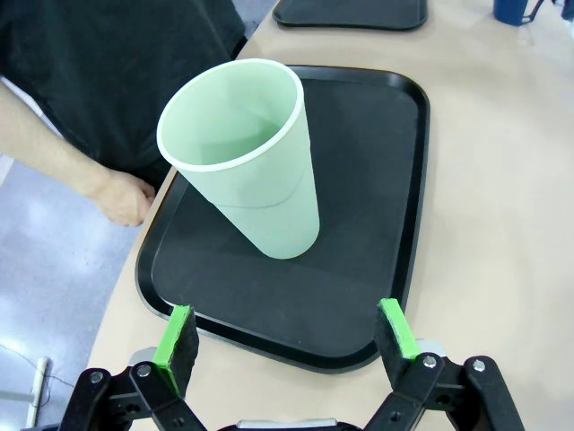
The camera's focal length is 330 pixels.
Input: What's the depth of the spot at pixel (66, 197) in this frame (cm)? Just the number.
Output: 173.8
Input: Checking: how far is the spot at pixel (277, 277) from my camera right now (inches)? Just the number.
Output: 11.4
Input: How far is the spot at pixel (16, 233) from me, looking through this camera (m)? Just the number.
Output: 1.743
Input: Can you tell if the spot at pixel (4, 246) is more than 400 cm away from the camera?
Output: no
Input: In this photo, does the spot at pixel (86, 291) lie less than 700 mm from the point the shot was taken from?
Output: no
